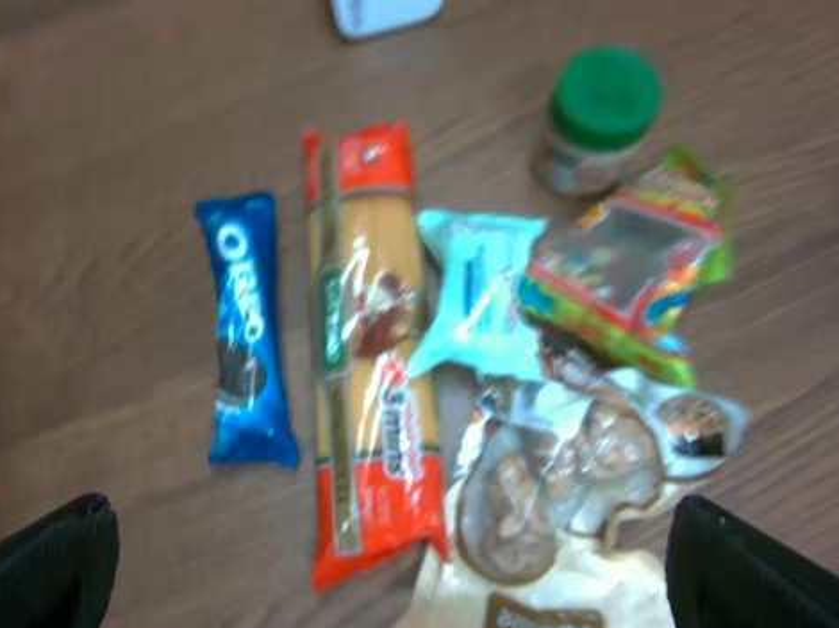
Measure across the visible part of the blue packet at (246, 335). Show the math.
Physical size: about 18.2 cm
Edge pixels: (239, 197), (254, 461)
Size in pixels = sqrt((254 - 239)^2 + (461 - 197)^2) = 264 px
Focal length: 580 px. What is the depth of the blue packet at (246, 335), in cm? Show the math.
Distance from the camera = focal length * physical size / size in pixels = 580 * 18.2 / 264 = 40.0 cm
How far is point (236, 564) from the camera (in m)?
0.374
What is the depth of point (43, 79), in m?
0.502
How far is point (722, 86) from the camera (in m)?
0.447
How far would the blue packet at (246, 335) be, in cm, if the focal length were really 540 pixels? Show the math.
Distance from the camera = focal length * physical size / size in pixels = 540 * 18.2 / 264 = 37.2 cm
